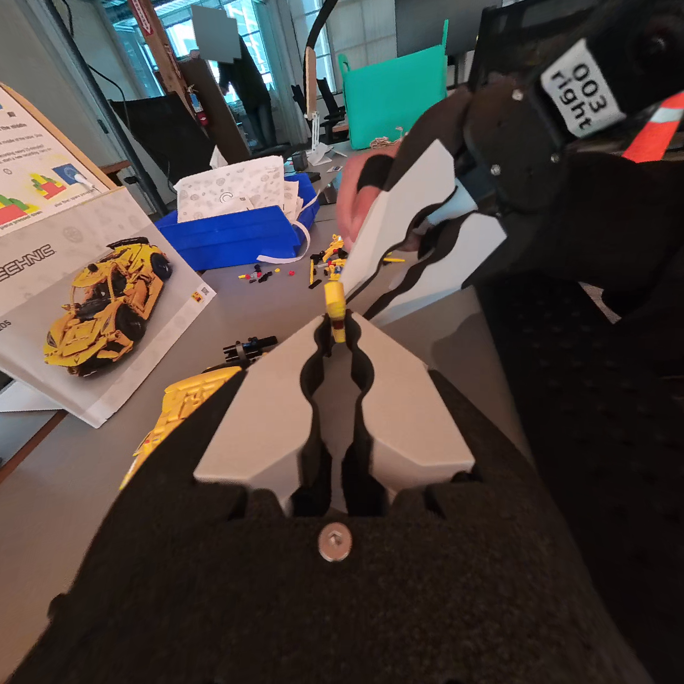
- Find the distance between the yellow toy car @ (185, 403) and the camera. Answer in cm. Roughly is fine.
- Estimated at 23 centimeters.
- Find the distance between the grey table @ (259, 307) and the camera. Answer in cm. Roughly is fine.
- Estimated at 45 centimeters.
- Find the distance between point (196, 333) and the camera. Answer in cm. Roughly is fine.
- Estimated at 43 centimeters.
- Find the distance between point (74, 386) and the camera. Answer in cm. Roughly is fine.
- Estimated at 31 centimeters.
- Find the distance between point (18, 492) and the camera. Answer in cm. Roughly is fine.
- Estimated at 28 centimeters.
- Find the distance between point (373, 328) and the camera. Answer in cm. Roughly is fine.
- Estimated at 12 centimeters.
